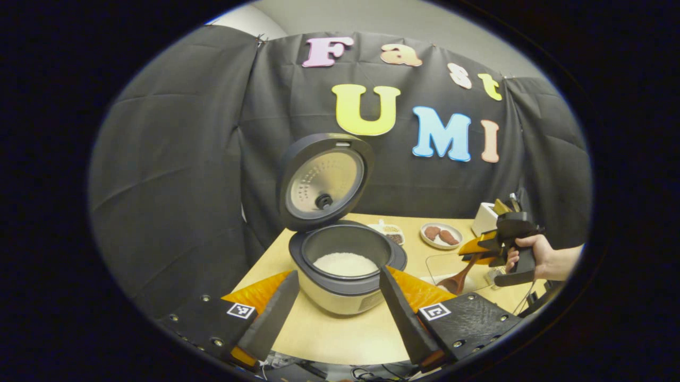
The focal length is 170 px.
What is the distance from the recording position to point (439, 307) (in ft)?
0.19

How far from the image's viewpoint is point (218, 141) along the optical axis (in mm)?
677

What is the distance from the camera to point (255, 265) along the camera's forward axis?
50.5 centimetres

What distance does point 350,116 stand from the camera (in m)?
0.78

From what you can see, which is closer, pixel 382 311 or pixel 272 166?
pixel 382 311

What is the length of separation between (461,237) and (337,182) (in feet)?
2.15

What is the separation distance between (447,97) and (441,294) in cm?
108.9

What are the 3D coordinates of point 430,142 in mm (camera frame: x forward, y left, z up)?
(787, -488, 324)

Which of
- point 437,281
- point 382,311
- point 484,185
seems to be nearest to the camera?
point 382,311

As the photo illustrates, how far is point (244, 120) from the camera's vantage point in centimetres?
78.4

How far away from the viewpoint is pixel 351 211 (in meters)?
0.96

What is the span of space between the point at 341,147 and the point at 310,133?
0.57m

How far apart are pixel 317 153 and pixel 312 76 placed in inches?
30.16

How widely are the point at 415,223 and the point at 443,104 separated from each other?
2.603 feet

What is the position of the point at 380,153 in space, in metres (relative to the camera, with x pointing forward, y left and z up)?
(0.836, -0.205, 0.250)

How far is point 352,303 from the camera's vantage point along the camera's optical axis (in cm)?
28.9

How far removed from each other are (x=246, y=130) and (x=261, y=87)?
1.023 feet

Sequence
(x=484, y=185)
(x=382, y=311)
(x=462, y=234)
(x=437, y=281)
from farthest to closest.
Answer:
(x=484, y=185), (x=462, y=234), (x=437, y=281), (x=382, y=311)

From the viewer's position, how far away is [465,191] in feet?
2.79

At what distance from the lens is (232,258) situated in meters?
0.82

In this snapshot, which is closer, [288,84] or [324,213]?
[324,213]

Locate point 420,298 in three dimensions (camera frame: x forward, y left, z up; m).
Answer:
(0.081, -0.051, -0.075)

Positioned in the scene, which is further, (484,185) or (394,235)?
(484,185)
